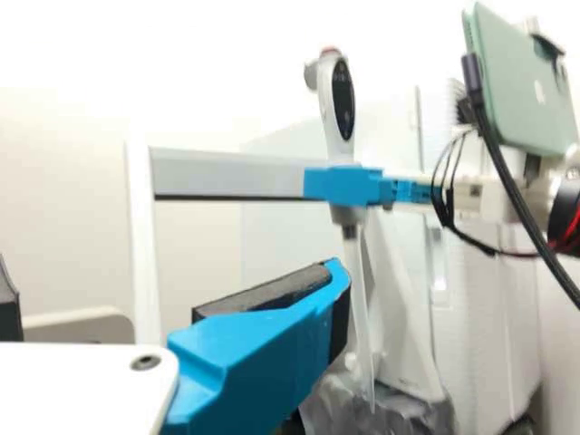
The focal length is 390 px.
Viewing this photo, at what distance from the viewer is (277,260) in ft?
2.101

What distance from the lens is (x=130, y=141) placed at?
36.7 centimetres

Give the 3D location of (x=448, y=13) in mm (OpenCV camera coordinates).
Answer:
(311, -404, 787)

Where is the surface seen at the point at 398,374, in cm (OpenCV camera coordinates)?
(11.9, 17.3, 43.9)

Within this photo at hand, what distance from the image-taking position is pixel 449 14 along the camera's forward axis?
786 mm

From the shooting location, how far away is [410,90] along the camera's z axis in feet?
1.589

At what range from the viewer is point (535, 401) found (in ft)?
2.249

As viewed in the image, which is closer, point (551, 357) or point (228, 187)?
point (228, 187)

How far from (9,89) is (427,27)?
883 millimetres

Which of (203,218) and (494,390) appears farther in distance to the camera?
(203,218)

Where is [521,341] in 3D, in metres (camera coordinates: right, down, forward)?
(0.333, 0.178, 0.576)

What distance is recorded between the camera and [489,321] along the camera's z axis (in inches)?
19.28

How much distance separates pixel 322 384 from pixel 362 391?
8.2cm

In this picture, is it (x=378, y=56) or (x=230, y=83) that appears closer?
(x=378, y=56)

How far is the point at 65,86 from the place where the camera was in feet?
2.925

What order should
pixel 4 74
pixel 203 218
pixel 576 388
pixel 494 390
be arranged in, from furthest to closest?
pixel 203 218, pixel 4 74, pixel 576 388, pixel 494 390

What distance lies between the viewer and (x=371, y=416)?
41.5cm

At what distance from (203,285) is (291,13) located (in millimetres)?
816

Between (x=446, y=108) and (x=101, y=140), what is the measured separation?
2.502 feet

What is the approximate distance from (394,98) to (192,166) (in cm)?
26.9

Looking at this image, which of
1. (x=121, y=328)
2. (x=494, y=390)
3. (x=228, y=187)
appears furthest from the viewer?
(x=494, y=390)

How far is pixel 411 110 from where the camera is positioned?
0.482 metres

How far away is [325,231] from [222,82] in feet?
2.152
